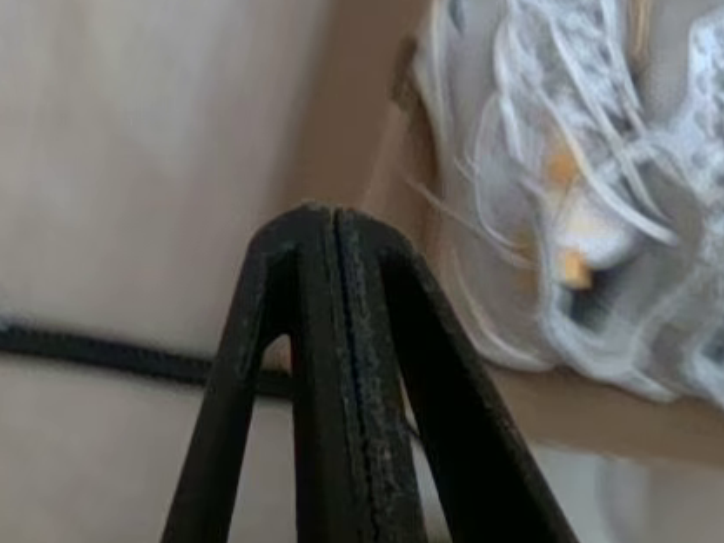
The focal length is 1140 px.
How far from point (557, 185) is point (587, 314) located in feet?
0.243

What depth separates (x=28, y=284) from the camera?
0.612m

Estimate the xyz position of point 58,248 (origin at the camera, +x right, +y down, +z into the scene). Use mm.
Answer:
(-169, -13, 612)

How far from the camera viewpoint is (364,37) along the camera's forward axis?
22.12 inches

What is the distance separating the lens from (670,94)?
0.629 metres

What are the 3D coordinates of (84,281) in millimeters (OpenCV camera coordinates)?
(-157, 5, 623)

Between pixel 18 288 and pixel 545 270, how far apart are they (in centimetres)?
28.2

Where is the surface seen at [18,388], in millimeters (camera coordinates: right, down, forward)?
(-198, 67, 629)

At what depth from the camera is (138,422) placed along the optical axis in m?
0.661

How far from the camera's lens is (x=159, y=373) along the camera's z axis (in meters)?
0.650

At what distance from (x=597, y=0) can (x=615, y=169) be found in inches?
3.35

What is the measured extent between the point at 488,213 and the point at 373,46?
11.2 cm

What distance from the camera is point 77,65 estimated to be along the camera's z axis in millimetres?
584

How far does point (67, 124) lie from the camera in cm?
59.2

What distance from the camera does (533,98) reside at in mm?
581

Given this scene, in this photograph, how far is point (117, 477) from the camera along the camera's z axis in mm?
667
